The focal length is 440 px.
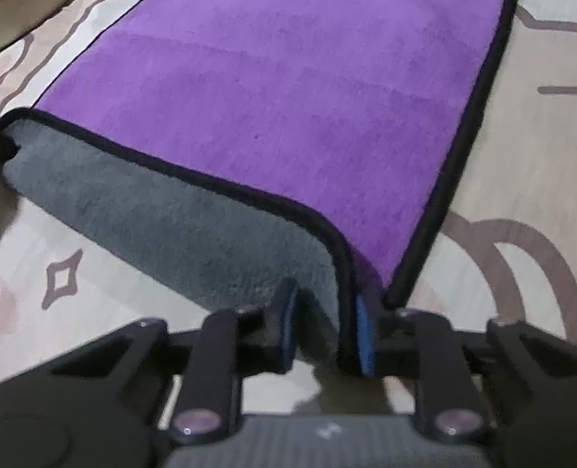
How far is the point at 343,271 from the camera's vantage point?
14.9 cm

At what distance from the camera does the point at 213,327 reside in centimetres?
9.4

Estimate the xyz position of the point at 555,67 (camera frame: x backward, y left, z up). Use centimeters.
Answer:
(-21.0, -15.6, 9.6)

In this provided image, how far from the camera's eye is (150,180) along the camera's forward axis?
0.212m

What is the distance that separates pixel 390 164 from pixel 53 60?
1.030 feet

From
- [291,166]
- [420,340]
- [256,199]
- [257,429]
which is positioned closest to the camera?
[257,429]

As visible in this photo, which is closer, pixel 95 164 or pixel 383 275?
pixel 383 275

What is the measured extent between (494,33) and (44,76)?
0.351 metres

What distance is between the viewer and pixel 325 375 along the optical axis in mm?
165

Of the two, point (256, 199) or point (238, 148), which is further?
point (238, 148)

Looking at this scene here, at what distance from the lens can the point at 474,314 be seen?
0.162m

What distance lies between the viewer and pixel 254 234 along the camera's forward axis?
0.180 meters

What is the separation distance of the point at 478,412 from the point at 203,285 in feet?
0.455

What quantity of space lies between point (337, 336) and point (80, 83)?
0.269 m

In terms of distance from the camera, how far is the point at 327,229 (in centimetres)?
16.6

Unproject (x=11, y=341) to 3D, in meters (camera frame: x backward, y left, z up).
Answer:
(-0.204, 0.153, -0.062)

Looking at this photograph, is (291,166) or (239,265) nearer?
(239,265)

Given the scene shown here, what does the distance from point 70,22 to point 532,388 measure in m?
0.460

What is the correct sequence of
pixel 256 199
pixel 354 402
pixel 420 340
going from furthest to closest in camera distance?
pixel 256 199, pixel 354 402, pixel 420 340

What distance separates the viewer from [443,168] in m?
0.193

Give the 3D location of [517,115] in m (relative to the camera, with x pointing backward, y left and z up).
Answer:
(-0.201, -0.118, 0.061)

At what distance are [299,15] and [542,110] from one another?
17.0cm

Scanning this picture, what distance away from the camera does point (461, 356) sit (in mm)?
77
